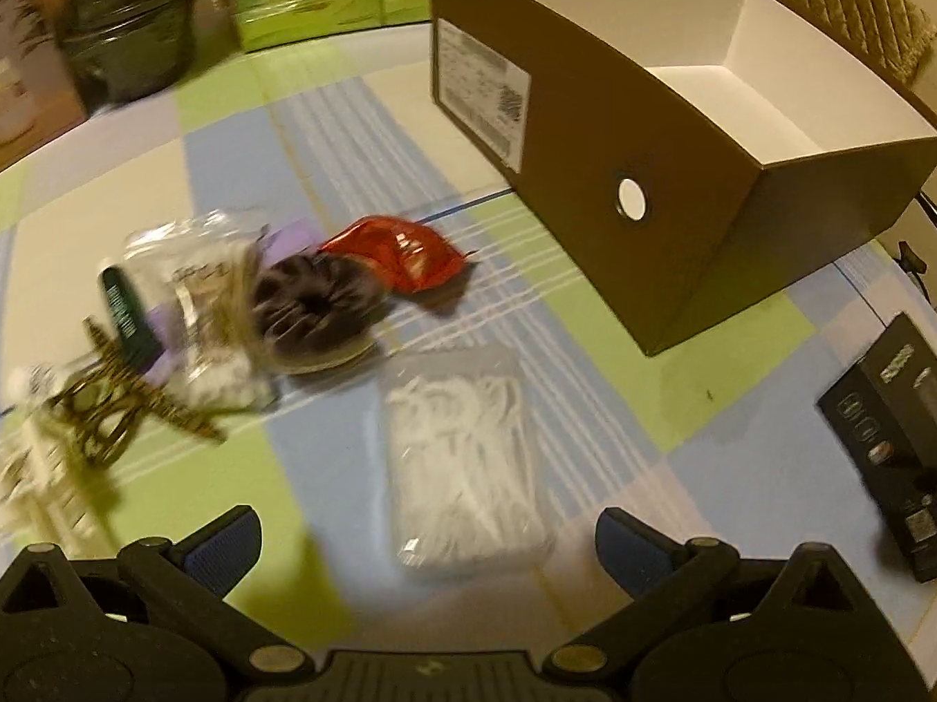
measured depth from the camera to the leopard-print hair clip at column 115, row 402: 20.5 cm.
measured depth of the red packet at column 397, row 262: 22.1 cm.
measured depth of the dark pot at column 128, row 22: 26.2 cm.
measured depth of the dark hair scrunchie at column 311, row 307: 20.6 cm.
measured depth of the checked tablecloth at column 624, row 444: 20.3 cm.
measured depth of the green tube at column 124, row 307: 21.9 cm.
